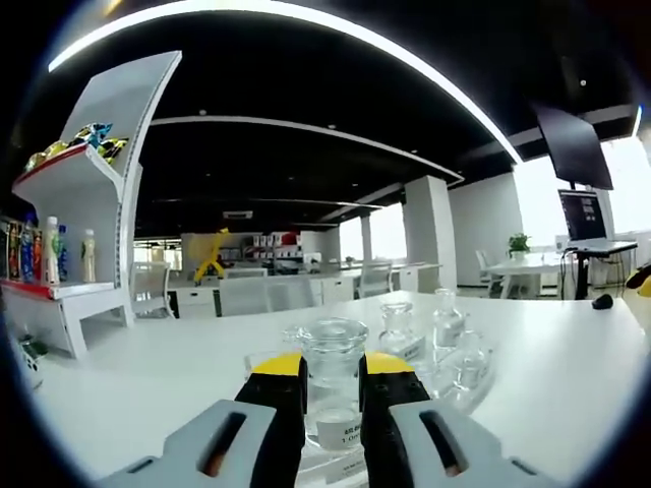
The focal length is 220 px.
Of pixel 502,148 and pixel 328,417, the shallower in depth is pixel 328,417.
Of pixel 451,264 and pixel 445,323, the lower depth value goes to pixel 445,323.
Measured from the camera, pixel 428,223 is 4.09m away.
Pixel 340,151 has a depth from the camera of 3.40m.
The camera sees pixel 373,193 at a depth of 5.22m.
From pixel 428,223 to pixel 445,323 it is 4.29m.
